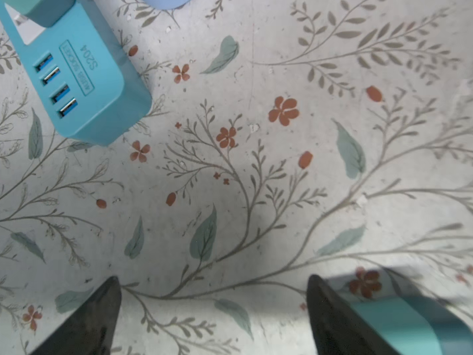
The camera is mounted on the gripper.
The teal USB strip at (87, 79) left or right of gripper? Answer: left
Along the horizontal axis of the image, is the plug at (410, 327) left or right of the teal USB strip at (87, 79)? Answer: right
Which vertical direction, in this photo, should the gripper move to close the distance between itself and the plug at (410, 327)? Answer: down
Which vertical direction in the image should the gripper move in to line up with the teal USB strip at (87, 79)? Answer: up
